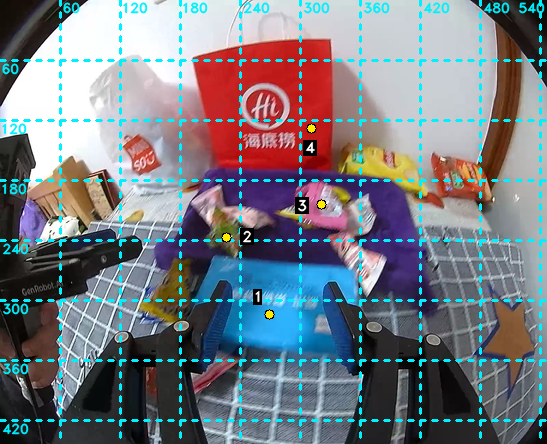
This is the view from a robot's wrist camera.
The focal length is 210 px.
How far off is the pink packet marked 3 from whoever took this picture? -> 0.264 m
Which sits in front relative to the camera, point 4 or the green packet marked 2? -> the green packet marked 2
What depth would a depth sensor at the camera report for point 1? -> 0.175 m
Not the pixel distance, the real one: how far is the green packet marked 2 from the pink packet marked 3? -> 0.126 m
